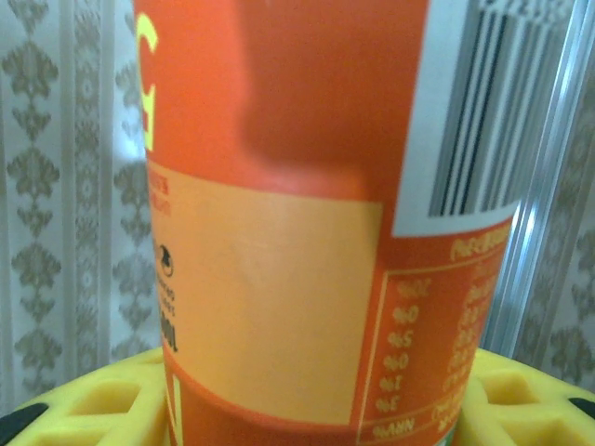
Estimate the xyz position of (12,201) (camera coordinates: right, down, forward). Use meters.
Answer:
(-0.402, -0.030, 0.501)

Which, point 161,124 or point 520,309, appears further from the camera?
point 520,309

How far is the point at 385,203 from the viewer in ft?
0.135

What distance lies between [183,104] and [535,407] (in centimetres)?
7.2

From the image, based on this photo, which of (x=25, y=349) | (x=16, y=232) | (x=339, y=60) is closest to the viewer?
(x=339, y=60)

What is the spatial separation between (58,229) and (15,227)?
0.058m

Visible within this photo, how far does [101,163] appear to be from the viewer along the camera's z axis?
499 millimetres

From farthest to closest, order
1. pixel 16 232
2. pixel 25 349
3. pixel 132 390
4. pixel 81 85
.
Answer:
pixel 25 349 → pixel 16 232 → pixel 81 85 → pixel 132 390

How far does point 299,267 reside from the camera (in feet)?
0.139

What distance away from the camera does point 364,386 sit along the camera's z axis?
0.047 m

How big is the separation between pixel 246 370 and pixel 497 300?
614 mm

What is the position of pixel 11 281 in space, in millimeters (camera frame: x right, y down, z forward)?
(-421, 85, 524)

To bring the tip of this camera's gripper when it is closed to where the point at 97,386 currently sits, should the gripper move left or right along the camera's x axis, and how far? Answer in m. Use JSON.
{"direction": "left", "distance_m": 0.038}

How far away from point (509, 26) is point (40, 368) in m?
0.711

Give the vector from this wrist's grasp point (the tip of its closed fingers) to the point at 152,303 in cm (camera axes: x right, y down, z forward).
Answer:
(-22.4, 8.7, 45.4)

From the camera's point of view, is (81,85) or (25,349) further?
(25,349)

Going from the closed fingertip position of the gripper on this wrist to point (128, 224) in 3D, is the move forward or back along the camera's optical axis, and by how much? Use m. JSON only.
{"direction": "forward", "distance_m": 0.426}

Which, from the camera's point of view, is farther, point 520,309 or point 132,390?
point 520,309

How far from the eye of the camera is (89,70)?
0.473 meters

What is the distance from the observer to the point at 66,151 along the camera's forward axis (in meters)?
0.493

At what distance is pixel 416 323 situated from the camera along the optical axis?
1.84 inches

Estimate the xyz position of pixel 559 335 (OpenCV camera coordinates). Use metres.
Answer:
(0.345, 0.151, 0.478)

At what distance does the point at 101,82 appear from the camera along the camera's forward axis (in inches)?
18.79

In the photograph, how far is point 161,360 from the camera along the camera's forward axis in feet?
0.249

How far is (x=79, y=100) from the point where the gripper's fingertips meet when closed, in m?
0.526

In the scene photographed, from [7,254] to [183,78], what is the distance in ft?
2.058

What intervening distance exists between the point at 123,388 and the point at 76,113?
52.5 cm
